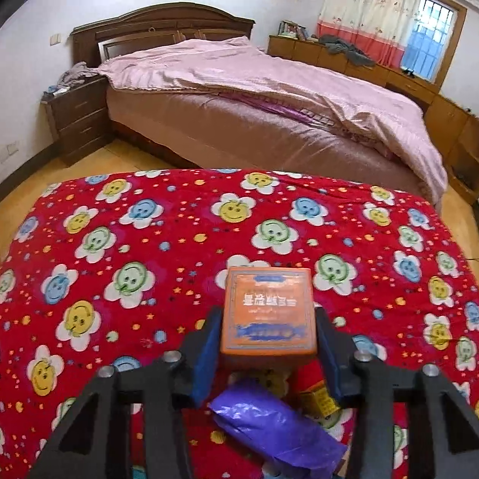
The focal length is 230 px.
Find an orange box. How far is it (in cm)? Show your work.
Pixel: (268, 330)
Edge pixels: (223, 317), (314, 318)
Span in pixels = sqrt((314 - 223)**2 + (318 - 317)**2) = 91 px
True span ~ 4.2 cm
Distance from the camera = focal length * true span / span in pixels = 230 * 4.2 / 91 = 10.6 cm
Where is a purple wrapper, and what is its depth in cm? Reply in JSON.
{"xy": [247, 411], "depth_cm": 9.7}
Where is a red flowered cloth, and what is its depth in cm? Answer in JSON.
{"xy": [116, 265], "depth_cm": 15.6}
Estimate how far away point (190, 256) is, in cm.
17.3
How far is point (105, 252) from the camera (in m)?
0.161
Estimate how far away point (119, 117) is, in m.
1.042
